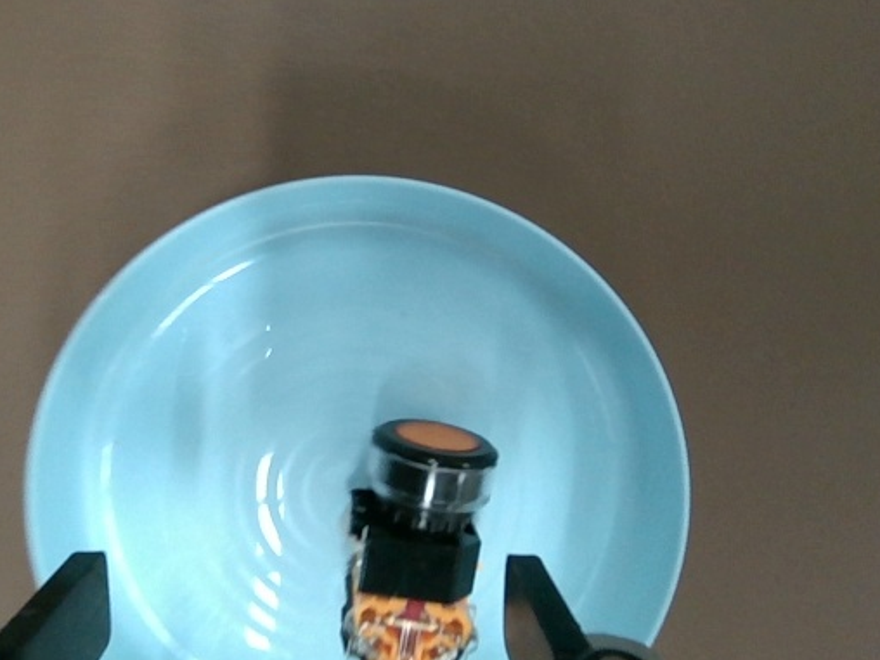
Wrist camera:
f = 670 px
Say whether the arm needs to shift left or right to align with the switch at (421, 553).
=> Right.
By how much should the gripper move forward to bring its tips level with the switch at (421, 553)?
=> Roughly 14 millimetres.
